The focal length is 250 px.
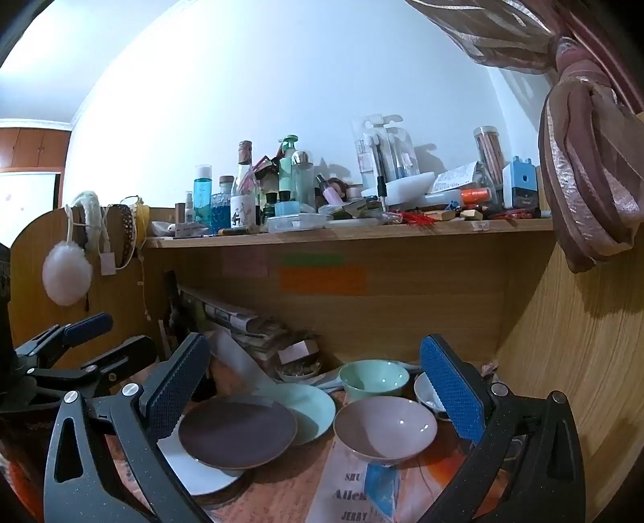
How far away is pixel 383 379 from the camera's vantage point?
483mm

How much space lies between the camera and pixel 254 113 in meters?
0.57

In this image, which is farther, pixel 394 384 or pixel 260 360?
pixel 260 360

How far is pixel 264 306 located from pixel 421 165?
1.620 ft

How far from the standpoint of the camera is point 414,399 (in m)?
0.42

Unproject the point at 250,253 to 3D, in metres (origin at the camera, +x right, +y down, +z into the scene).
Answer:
(-0.177, -0.020, 0.602)

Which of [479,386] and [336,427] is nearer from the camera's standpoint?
[479,386]

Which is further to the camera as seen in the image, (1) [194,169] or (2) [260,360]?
(1) [194,169]

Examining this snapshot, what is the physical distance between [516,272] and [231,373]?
0.60 meters

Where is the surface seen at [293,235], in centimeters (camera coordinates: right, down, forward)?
(-3.7, -3.5, 32.8)

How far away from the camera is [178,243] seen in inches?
15.87

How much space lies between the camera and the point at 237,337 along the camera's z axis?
0.49 meters

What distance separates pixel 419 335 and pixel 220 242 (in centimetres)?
43.8

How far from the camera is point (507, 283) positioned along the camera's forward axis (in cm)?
41.1

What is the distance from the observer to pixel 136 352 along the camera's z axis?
0.350 feet

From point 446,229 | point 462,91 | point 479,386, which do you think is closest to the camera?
point 479,386

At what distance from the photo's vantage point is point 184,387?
0.250 feet

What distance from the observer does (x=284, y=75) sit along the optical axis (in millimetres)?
532

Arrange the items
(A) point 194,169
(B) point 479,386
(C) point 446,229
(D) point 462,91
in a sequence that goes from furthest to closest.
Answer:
(A) point 194,169 > (D) point 462,91 > (C) point 446,229 > (B) point 479,386

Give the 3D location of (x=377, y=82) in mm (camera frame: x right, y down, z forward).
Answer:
(135, -423, 468)

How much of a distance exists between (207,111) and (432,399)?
0.95 metres

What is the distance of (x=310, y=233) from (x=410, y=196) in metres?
0.15

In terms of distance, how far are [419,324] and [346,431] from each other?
0.28 metres
